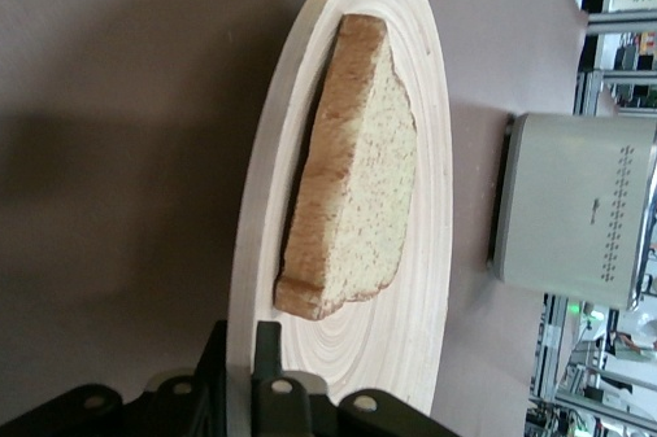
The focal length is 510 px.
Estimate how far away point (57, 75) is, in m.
0.169
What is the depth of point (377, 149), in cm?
19.2
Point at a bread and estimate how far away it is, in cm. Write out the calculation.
Position in the image: (357, 175)
Edge pixels: (328, 315), (389, 43)
Span in pixels = √((389 − 328)² + (315 − 43)²) = 279 px
True span ≈ 9.9 cm
Distance from the camera = focal length × true span ÷ span in pixels = 510 × 9.9 ÷ 279 = 18.1 cm
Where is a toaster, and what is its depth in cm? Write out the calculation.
Position in the image: (577, 208)
Edge pixels: (561, 295), (589, 116)
Span in pixels = √((589 − 561)² + (295 − 116)²) = 181 px
True span ≈ 23.9 cm
Distance from the camera = focal length × true span ÷ span in pixels = 510 × 23.9 ÷ 181 = 67.3 cm
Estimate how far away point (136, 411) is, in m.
0.115
